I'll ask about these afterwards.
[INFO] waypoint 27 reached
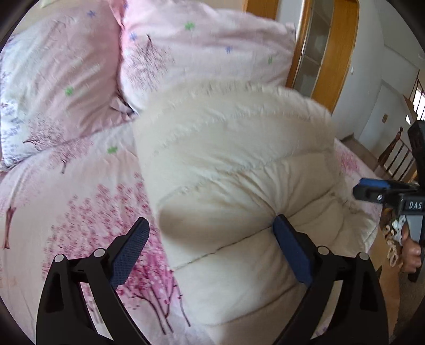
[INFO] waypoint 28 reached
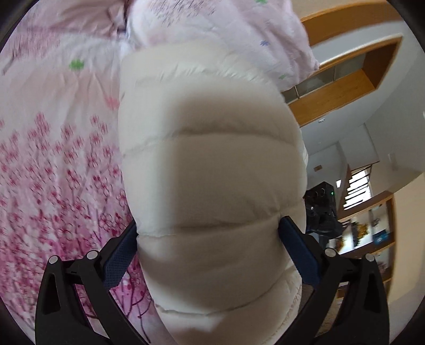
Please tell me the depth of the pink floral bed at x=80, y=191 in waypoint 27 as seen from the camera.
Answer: 19.7 centimeters
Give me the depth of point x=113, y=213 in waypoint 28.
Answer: 13.3 centimeters
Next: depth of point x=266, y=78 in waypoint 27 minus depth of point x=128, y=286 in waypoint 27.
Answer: 29.7 centimeters
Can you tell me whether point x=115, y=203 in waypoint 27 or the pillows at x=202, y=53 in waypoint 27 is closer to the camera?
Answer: point x=115, y=203 in waypoint 27
